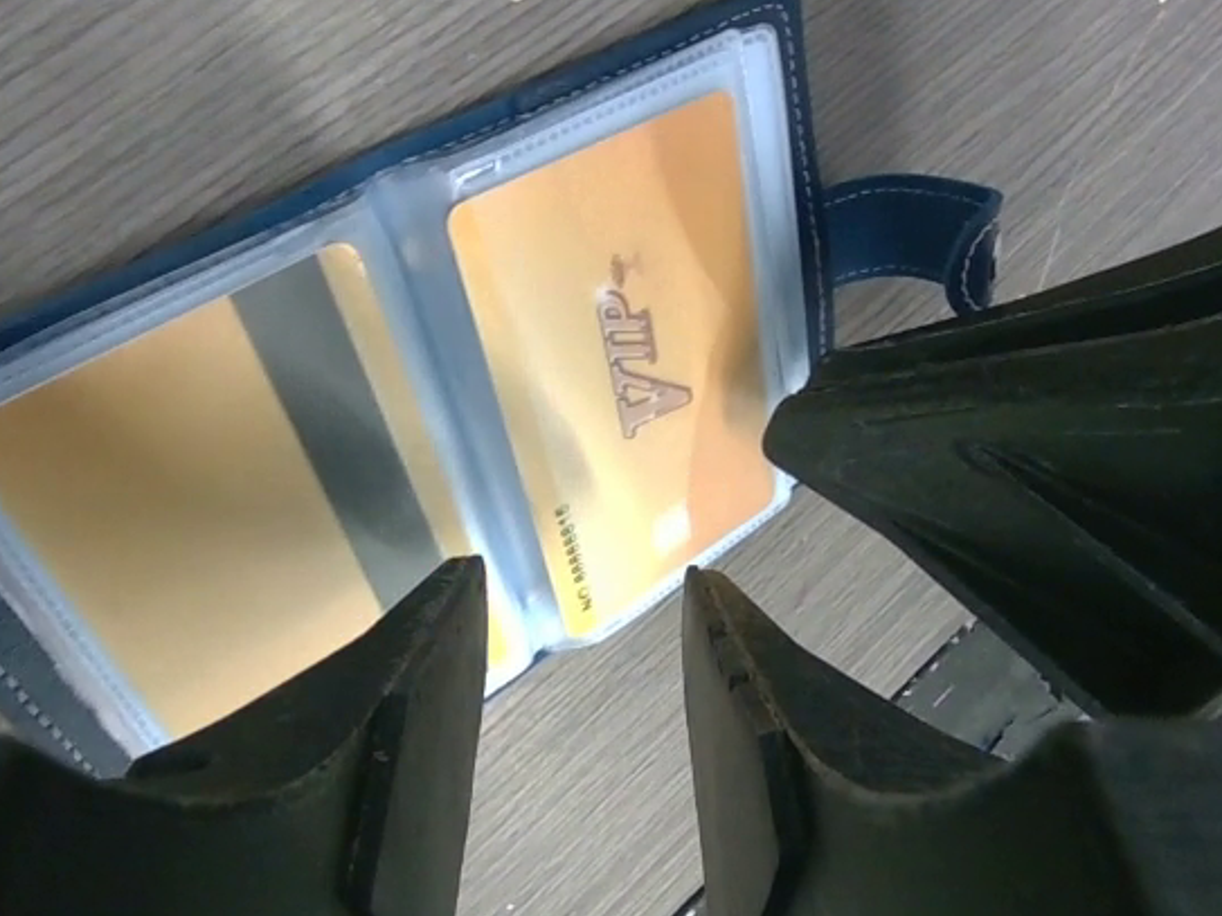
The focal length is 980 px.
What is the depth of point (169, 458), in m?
0.127
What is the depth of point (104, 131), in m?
0.118
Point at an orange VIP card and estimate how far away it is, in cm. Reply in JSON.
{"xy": [606, 264], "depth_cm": 15.3}
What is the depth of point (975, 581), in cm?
16.3
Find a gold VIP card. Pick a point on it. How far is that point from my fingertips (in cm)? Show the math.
Where the fingertips would meet: pixel (575, 580), depth ≈ 14.9 cm
Gold VIP card: pixel (208, 473), depth ≈ 13.1 cm
Ahead = object depth − fingertip depth = 13.1 − 14.9 = -1.8 cm
Right of the fingertips ≈ -4.9 cm
Down from the fingertips ≈ -1.6 cm
Straight-line distance = √(ahead² + right² + down²) = √((-1.8)² + (-4.9)² + (-1.6)²) = 5.5 cm
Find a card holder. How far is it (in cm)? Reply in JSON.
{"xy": [466, 361], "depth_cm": 14.6}
